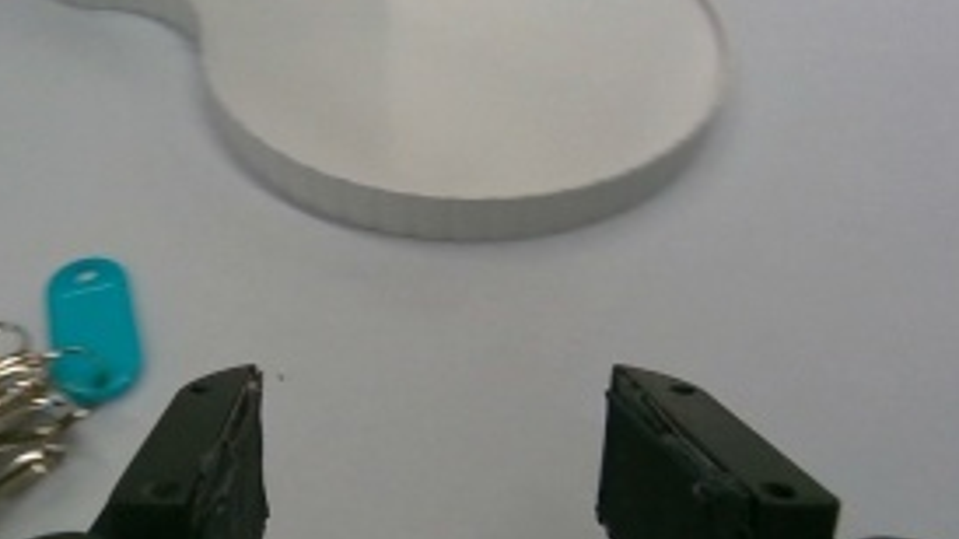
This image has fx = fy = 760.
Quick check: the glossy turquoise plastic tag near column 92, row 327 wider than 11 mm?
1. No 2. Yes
2
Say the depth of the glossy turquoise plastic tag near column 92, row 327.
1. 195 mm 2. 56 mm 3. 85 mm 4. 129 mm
1
